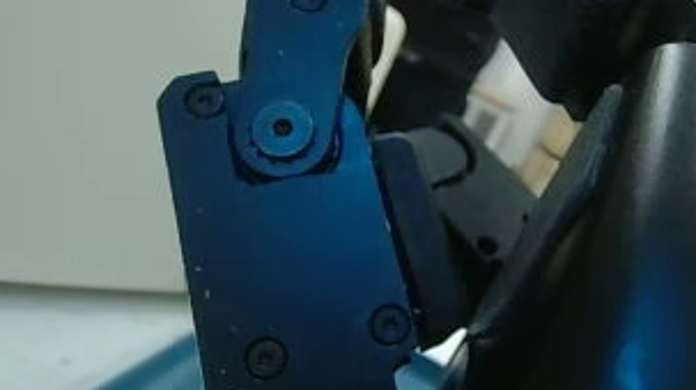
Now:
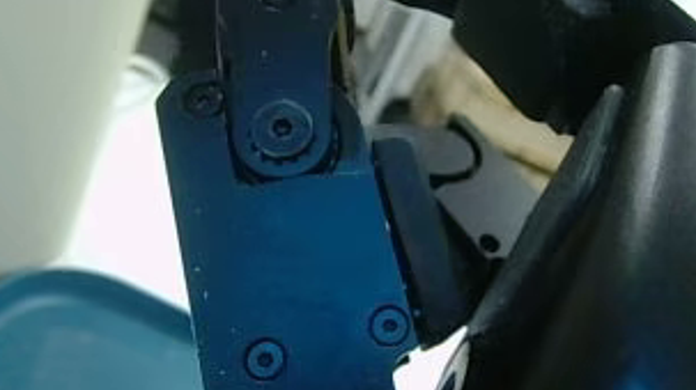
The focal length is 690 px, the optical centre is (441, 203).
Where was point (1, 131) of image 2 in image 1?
hidden
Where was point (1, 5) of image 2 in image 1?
hidden
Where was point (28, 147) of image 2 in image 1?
hidden
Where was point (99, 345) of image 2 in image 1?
hidden
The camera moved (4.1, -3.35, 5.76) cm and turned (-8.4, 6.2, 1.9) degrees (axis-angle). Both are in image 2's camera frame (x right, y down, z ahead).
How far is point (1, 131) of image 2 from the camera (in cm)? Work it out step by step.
Same point in image 1: hidden, so can't triangulate
Depth by eye ≈ 25.8 cm
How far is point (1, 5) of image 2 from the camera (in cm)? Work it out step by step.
Same point in image 1: hidden, so can't triangulate
Depth by eye ≈ 23.7 cm
